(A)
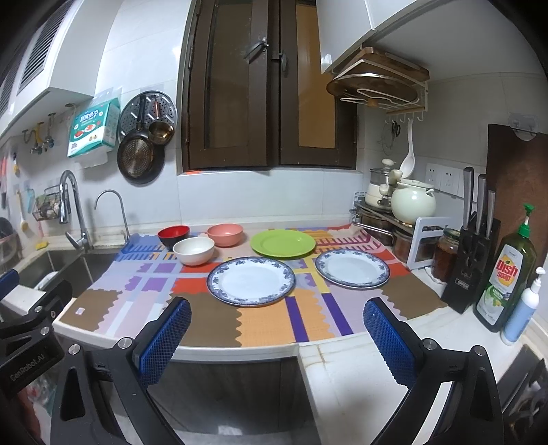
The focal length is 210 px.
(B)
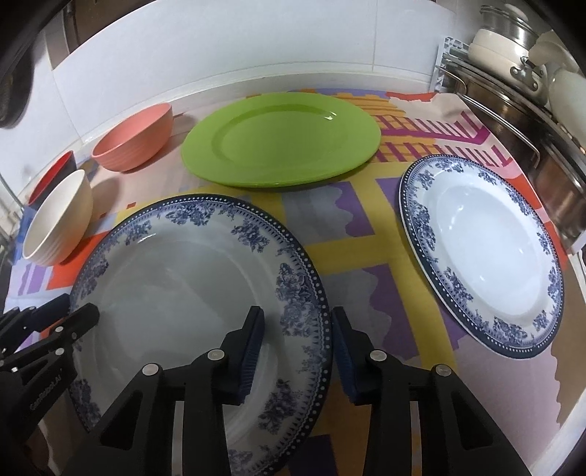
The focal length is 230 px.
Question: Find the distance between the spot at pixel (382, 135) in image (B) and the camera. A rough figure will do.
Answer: around 227 millimeters

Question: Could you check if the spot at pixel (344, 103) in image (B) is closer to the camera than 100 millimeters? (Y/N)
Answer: N

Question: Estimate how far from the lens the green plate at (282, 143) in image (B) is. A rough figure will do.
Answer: around 212 millimeters

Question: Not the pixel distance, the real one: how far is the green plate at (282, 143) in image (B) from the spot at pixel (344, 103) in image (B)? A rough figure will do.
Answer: around 112 millimeters

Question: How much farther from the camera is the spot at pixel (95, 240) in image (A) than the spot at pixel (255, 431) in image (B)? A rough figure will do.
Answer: 634 millimeters

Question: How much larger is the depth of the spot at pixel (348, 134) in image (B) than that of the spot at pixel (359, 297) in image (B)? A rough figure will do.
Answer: around 78 millimeters

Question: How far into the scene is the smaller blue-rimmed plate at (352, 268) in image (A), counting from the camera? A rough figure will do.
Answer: around 556 millimeters

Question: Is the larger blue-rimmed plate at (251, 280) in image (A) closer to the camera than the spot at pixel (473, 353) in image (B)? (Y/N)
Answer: N

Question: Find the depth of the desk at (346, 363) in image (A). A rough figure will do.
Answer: around 277 millimeters

